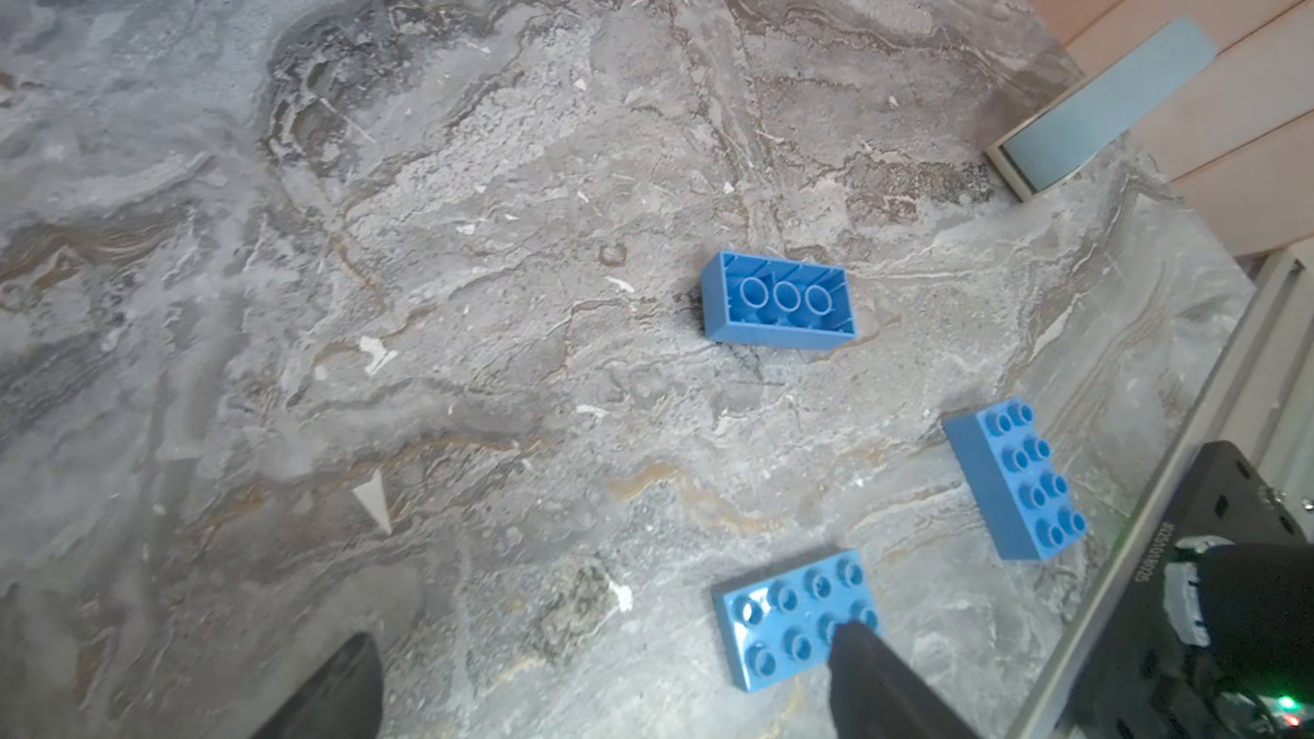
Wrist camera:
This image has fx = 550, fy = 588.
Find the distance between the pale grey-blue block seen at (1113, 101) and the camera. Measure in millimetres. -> 304 millimetres.
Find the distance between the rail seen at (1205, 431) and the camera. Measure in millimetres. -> 326 millimetres.
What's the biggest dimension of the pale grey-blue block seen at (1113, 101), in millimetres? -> 146 millimetres.
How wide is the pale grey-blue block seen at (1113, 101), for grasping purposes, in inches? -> 1.3 inches.
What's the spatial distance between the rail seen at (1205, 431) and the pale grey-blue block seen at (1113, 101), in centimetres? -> 19.1 centimetres.
